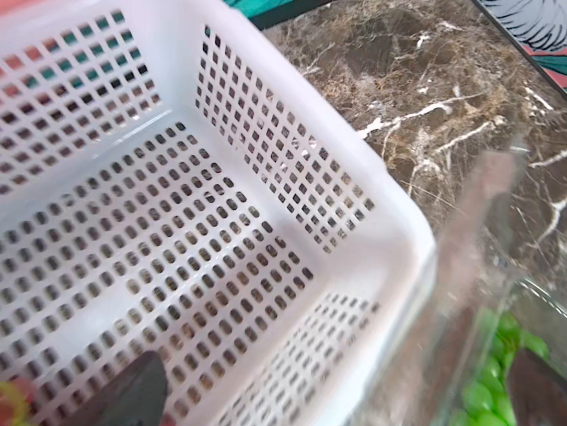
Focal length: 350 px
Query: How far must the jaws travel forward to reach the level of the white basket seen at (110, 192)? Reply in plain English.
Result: Counting only the direction the gripper points, the white basket is ahead of the jaw tips by 0.170 m.
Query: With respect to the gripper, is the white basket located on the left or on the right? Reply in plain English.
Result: The white basket lies to the gripper's left.
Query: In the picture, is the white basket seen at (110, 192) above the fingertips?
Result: Yes.
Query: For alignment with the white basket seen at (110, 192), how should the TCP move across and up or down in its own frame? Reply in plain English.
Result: The alignment correction needed for the white basket seen at (110, 192) in the tool frame is 0.170 m left and 0.048 m down.
